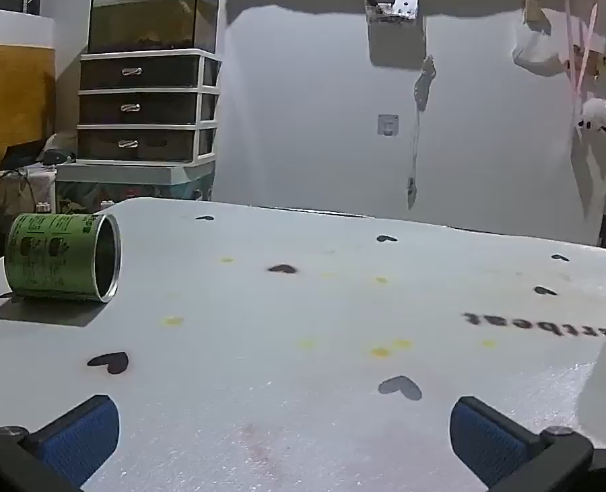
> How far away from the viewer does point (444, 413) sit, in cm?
~27.8 centimeters
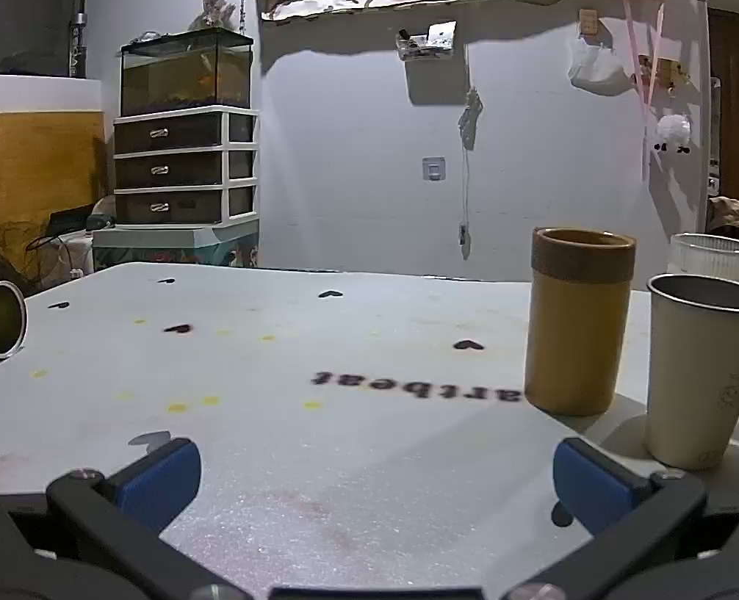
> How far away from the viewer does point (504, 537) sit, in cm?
~23.1 centimeters
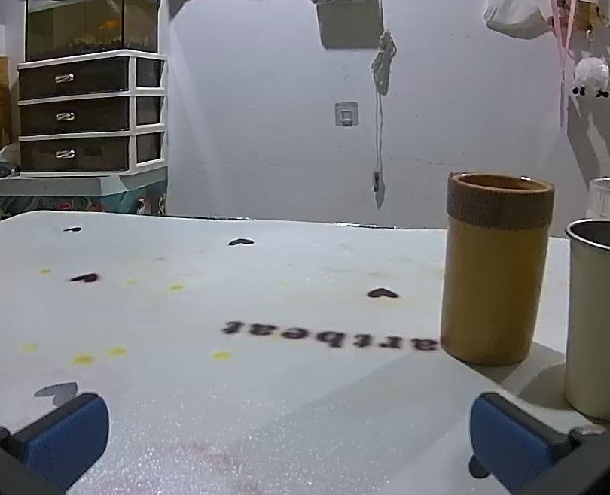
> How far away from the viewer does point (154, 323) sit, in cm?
~42.0 centimeters
